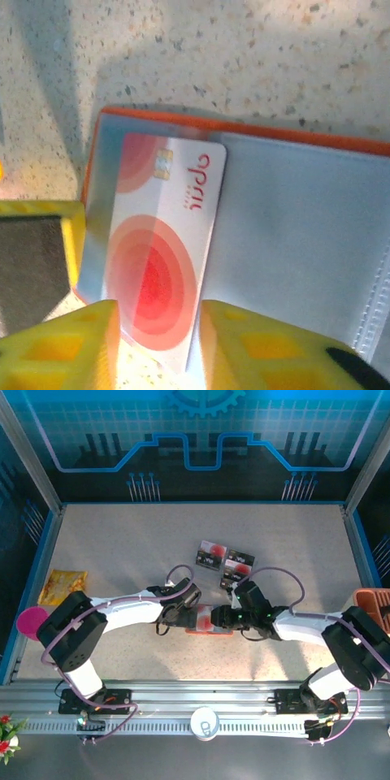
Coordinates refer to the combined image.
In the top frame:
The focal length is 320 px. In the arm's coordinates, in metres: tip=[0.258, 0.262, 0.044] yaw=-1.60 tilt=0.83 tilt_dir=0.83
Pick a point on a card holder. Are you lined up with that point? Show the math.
Card holder: at (259, 130)
Spot straight below the gripper: (207, 297)
Error right in the image ≈ 0.017 m
Error up in the image ≈ 0.058 m
Image right, in the arm's axes = (cos(yaw), sin(yaw)) = (cos(-1.60), sin(-1.60)) = (-0.029, -1.000)
Image up, in the arm's axes = (-sin(yaw), cos(yaw)) = (1.000, -0.029)
Move = error right × image right + error up × image up = 0.017 × (-0.029, -1.000) + 0.058 × (1.000, -0.029) = (0.058, -0.019) m
New position = tip + move = (0.258, 0.262) + (0.058, -0.019) = (0.316, 0.243) m
Distance to move = √(0.058² + (-0.019)²) = 0.061 m
Lined up (within 0.02 m)? 0.061 ≥ 0.02, so no
